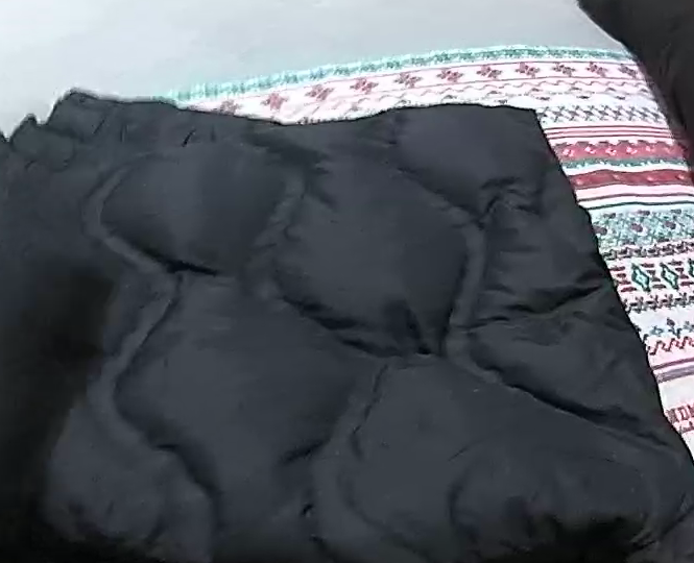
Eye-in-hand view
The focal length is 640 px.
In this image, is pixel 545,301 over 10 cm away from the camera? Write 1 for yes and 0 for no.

1

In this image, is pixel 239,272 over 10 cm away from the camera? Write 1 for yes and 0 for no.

1

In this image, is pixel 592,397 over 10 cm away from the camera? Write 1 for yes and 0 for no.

1

